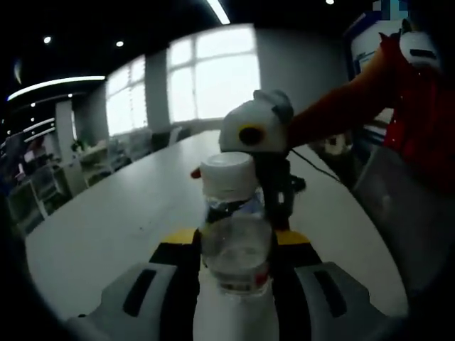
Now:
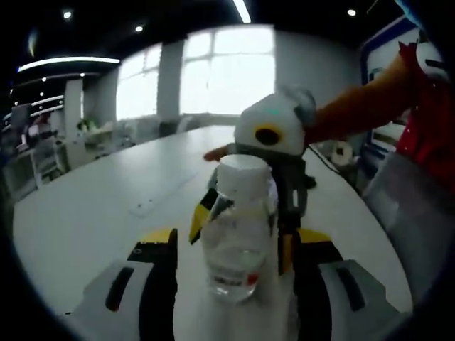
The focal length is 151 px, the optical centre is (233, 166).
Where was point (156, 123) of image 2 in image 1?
[148, 135]
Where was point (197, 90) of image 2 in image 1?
[185, 98]
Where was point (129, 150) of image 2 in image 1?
[128, 167]
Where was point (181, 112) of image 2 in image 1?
[171, 121]
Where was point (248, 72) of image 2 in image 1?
[233, 74]
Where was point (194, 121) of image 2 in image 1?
[185, 130]
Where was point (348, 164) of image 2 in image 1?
[342, 152]
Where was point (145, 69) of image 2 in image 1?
[131, 83]
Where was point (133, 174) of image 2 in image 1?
[132, 193]
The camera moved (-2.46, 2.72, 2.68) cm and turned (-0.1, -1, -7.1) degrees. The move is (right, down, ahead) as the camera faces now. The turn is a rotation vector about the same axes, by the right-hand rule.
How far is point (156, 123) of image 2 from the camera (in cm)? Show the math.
Same point in image 1: (148, 135)
Lens distortion: too large to triangulate
Estimated depth: about 222.6 cm
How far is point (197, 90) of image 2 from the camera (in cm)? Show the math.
Same point in image 1: (185, 98)
Lens distortion: too large to triangulate
Estimated depth: about 251.0 cm
